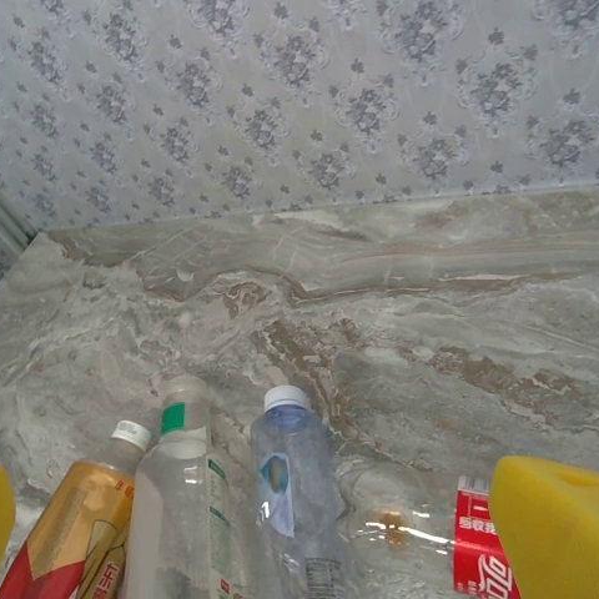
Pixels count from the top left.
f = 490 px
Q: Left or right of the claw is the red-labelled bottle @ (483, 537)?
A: Right!
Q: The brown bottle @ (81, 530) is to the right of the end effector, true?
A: no
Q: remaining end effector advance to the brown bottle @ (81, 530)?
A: Roughly 16.1 centimeters ahead of the tips.
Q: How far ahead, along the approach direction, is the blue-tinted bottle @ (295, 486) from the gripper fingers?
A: Roughly 18.4 centimeters.
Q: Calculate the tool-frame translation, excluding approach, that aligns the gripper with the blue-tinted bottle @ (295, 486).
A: The sideways and vertical offset from the gripper's axis to the blue-tinted bottle @ (295, 486) is 3.4 centimeters right and 19.2 centimeters down.
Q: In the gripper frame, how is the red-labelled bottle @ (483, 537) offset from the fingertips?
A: It's 11.9 centimeters right, 14.0 centimeters down and 9.9 centimeters forward.
